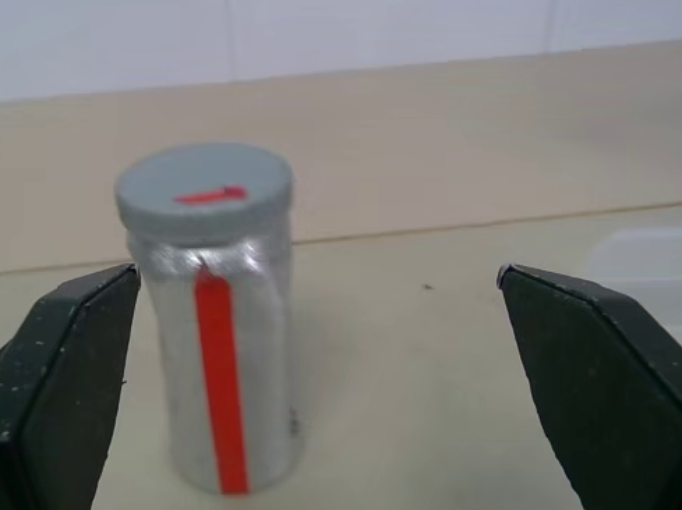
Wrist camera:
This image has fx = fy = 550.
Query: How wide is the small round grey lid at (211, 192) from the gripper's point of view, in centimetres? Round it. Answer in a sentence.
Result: The span of the small round grey lid at (211, 192) from edge to edge is 5 centimetres.
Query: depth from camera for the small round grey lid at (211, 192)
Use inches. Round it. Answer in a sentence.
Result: The distance from the camera to the small round grey lid at (211, 192) is 6 inches.
